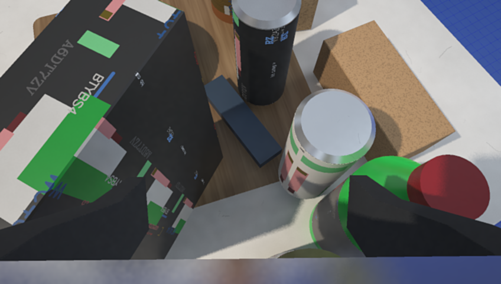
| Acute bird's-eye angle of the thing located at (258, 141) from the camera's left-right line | 54 deg |
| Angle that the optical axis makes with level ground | 70 deg |
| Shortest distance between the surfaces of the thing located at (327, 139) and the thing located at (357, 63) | 41 mm |
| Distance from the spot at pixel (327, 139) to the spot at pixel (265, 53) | 101 mm |
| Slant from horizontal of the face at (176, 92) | 90 deg |
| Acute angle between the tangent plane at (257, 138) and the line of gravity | 90 deg |
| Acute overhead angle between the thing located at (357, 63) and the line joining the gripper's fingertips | 66 deg |
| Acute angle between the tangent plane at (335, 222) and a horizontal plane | 90 deg |
